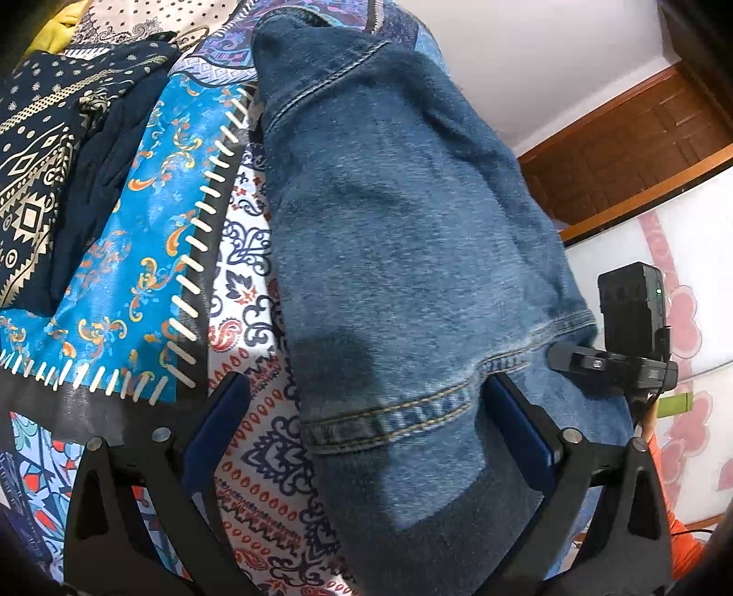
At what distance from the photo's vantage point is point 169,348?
95 millimetres

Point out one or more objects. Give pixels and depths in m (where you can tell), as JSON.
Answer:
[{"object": "wooden door", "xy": [627, 151]}, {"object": "patchwork bedspread", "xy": [150, 256], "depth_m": 0.101}, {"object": "dark patterned cloth", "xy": [41, 173]}]

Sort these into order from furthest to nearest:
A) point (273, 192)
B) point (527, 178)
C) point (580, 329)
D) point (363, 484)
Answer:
point (527, 178)
point (580, 329)
point (273, 192)
point (363, 484)

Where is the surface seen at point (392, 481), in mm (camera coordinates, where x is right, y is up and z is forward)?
(7, -55, 70)

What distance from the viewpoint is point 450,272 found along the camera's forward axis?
89 millimetres

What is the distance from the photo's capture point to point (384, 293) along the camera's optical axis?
0.277ft

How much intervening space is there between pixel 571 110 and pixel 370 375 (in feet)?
7.668

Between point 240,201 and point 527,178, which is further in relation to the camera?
point 527,178

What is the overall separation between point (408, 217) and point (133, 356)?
126mm

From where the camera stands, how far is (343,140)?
97 millimetres

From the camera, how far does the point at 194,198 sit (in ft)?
0.375

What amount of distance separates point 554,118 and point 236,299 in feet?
7.600

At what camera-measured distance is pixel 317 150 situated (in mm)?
98

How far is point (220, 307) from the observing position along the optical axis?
0.109m

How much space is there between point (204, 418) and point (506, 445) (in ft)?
0.341

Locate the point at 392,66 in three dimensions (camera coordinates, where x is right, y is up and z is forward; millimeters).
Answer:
(11, 105, 97)

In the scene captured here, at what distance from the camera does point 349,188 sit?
91mm

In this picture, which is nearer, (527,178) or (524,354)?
(524,354)
